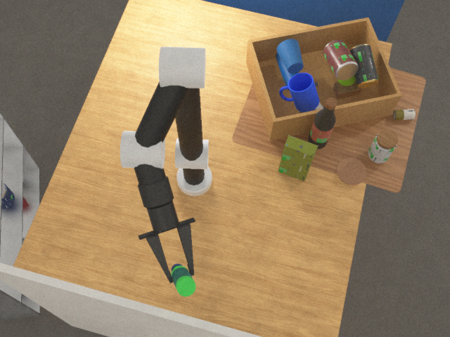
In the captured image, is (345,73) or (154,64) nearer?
(345,73)

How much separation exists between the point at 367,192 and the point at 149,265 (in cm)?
132.2

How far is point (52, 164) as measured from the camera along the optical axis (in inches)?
102.68

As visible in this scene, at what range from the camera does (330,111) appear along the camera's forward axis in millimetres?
1565

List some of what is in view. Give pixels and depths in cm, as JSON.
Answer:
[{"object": "can", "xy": [340, 60], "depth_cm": 168.1}, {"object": "bottle", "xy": [323, 124], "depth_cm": 161.1}]

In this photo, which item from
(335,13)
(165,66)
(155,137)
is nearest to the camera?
(165,66)

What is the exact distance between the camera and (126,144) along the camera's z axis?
1.18 metres

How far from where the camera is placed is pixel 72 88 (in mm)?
2778

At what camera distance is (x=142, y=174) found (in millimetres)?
1202

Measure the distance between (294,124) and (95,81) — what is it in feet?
2.18

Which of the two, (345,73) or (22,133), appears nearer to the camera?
(345,73)

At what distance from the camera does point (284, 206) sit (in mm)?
1665

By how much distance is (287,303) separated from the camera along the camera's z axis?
5.083 ft

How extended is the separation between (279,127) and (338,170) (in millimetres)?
225

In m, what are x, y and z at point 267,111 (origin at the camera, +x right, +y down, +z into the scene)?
(0.128, -0.171, 1.696)

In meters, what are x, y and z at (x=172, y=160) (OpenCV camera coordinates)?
(-0.160, -0.025, 1.722)

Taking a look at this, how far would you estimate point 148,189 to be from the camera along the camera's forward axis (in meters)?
1.20

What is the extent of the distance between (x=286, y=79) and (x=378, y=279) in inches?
43.35
